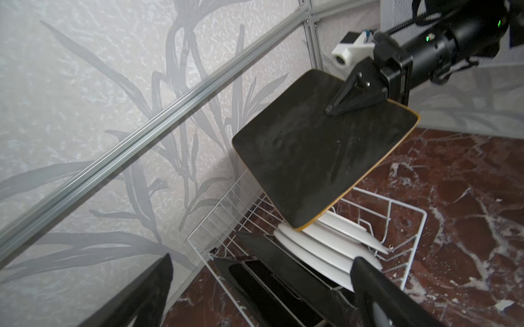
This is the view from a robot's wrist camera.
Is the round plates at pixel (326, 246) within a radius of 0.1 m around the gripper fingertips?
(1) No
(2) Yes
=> (1) No
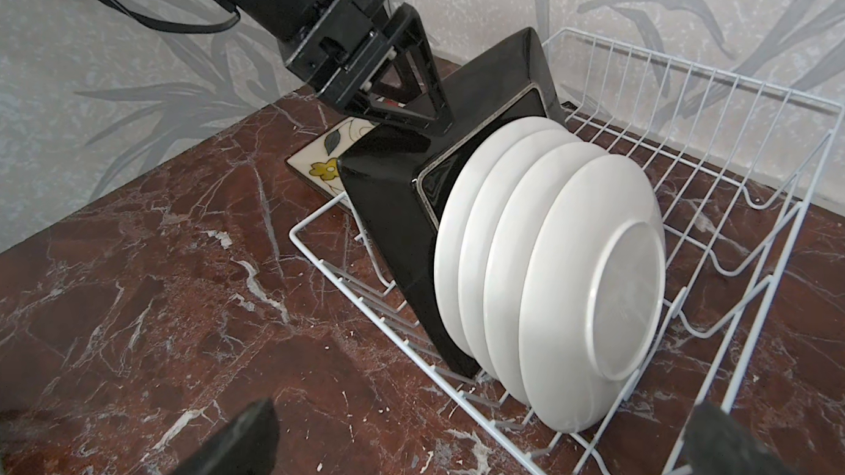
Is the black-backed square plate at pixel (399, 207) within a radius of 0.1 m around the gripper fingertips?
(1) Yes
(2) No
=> (2) No
